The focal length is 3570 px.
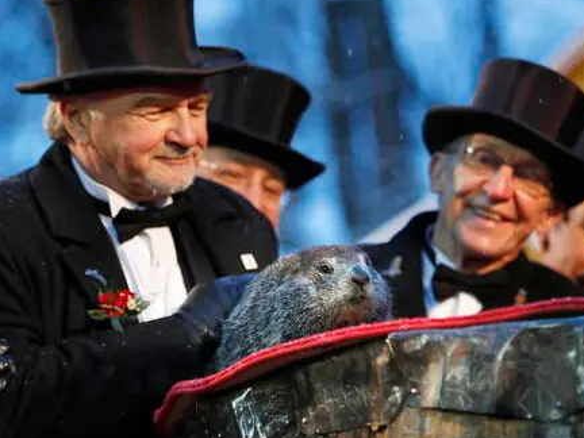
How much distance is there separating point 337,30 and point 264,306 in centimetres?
2050

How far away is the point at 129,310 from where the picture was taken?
916 centimetres

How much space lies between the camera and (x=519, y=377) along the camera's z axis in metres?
6.29

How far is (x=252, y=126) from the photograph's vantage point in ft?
42.2

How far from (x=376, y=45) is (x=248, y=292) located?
2040 cm

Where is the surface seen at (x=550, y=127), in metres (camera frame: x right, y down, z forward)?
(0.90, -0.32, 12.48)

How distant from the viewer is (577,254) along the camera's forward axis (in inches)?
541

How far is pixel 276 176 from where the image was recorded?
12969 millimetres

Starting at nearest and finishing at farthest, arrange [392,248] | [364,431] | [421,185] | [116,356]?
[364,431], [116,356], [392,248], [421,185]

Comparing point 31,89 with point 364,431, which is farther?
point 31,89

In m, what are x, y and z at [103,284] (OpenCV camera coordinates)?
(-0.49, 0.17, 9.28)

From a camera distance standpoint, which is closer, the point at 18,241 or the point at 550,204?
the point at 18,241

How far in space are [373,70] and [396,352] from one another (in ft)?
72.7

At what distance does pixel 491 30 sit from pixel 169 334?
721 inches

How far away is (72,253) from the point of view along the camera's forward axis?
9.30 m

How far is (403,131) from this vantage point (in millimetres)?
27708

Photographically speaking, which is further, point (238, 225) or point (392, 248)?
point (392, 248)

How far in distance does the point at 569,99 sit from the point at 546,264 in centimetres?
140

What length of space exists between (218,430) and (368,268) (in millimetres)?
1196

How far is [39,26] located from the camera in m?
26.5

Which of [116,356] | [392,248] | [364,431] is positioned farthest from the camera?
[392,248]

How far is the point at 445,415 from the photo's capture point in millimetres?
6365

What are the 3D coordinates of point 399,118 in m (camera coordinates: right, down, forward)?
(0.84, -0.79, 28.04)
